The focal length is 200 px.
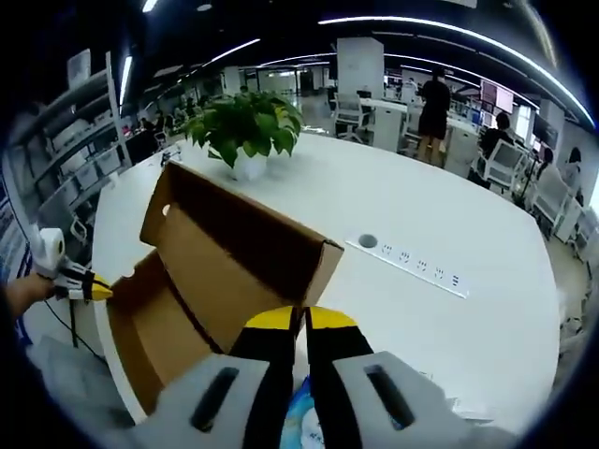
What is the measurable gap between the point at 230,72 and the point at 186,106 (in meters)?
1.788

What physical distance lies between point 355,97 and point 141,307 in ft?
10.882

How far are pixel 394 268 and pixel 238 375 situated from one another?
0.355m

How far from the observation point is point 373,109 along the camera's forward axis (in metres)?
2.518

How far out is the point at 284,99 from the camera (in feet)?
1.686

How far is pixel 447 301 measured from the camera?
0.263 m

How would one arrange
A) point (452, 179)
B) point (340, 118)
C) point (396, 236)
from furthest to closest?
point (340, 118) → point (452, 179) → point (396, 236)

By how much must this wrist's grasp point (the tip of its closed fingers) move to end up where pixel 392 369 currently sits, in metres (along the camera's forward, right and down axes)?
(-0.081, 0.020, -0.005)

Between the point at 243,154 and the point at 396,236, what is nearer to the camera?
the point at 396,236

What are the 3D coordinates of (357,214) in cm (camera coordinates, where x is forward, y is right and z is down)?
(46.9, 14.2, -1.6)

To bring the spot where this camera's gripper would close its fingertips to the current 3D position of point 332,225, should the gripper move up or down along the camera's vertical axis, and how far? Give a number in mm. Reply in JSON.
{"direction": "up", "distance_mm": 44}

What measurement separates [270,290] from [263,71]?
6.783 metres

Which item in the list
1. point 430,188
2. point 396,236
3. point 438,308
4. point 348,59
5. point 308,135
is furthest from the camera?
point 348,59

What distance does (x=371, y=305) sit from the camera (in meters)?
0.288

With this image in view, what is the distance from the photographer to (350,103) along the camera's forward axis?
8.727 feet

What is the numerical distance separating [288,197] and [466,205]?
581 millimetres

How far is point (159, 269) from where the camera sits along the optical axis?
0.297 m

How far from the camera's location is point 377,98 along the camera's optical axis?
4.119 metres

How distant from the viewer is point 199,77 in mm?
4439

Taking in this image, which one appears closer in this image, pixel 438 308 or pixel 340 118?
pixel 438 308

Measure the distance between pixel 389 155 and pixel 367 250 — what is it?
57.6cm

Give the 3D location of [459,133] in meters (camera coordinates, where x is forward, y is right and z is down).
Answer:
(1.783, 2.109, -1.166)

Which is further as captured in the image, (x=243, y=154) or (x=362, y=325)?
(x=243, y=154)

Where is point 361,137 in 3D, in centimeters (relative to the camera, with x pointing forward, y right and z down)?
(294.2, 101.7, -139.0)

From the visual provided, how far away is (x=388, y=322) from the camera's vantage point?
0.852 feet

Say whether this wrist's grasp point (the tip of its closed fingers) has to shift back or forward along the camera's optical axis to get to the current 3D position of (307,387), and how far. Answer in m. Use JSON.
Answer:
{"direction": "forward", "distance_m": 0.042}

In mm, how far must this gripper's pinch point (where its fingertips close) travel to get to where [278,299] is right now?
38
